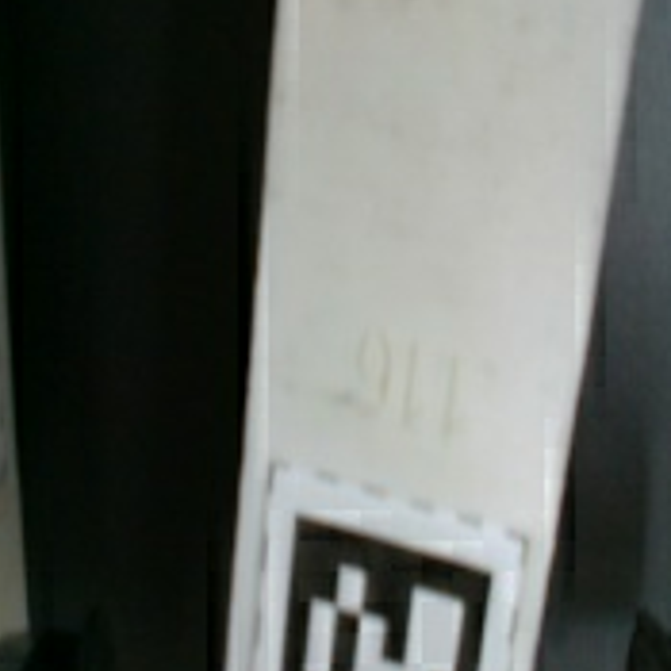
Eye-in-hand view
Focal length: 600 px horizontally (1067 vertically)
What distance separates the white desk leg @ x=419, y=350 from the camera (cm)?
5.6
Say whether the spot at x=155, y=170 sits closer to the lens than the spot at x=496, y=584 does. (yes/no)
No.
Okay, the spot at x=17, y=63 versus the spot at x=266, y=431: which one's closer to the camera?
spot at x=266, y=431
